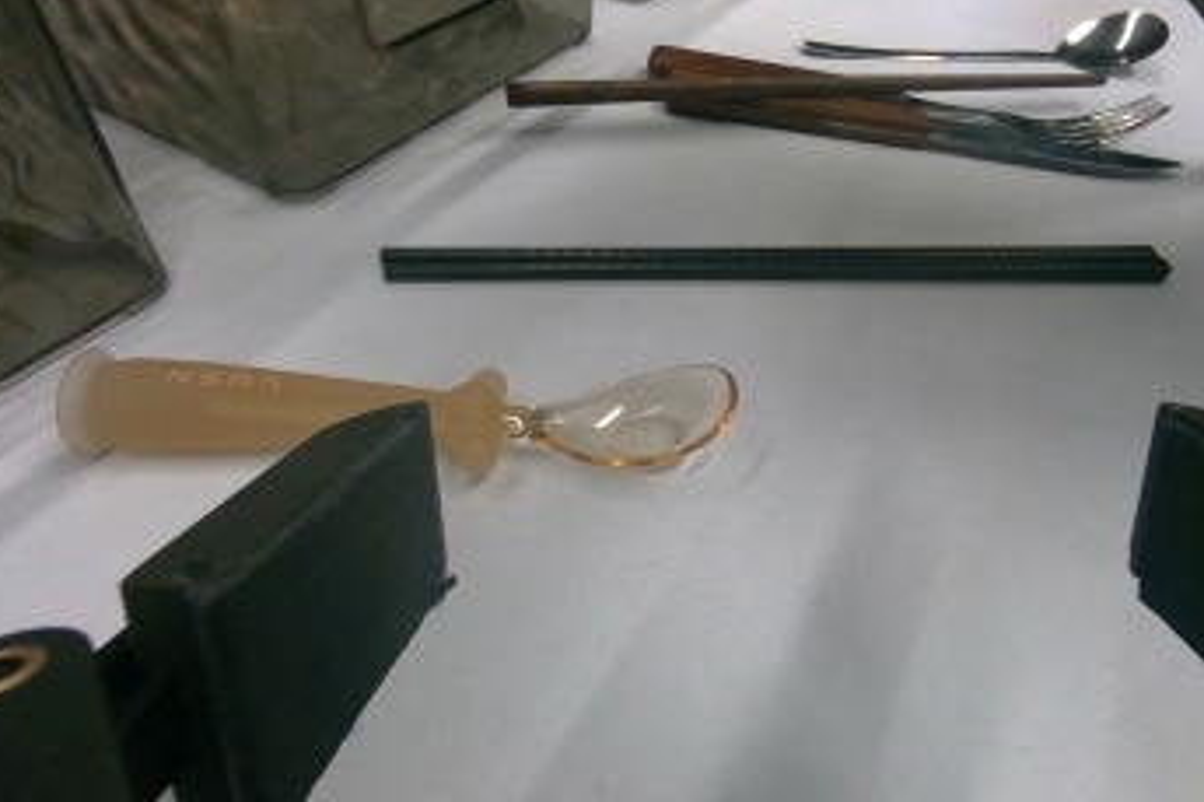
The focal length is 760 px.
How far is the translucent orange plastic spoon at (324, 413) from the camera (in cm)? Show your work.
Real span ≈ 13.0 cm
Endpoints: (57, 407), (729, 423)
Span in pixels = √((729 − 57)² + (423 − 407)²) = 672 px
Distance = focal length × real span / span in pixels = 760 × 13.0 / 672 = 14.7 cm
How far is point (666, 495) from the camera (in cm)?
16.1
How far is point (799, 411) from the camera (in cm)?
18.3
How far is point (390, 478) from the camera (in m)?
0.076
